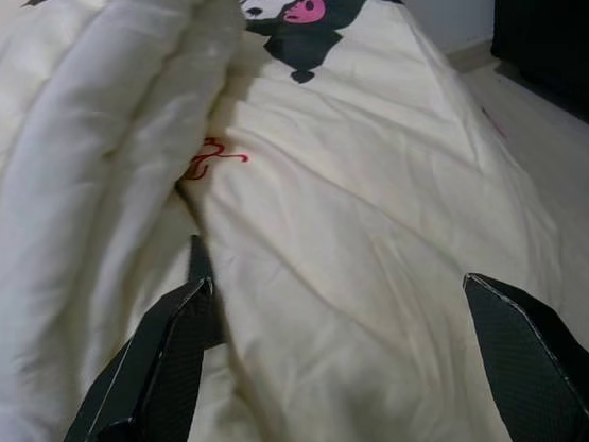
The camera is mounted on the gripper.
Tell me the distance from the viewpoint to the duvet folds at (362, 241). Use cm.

The camera sees the duvet folds at (362, 241) at a depth of 21.9 centimetres.

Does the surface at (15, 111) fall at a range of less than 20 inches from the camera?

Yep

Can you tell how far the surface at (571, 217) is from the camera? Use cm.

The z-distance from the camera to the surface at (571, 217) is 75.8 centimetres.

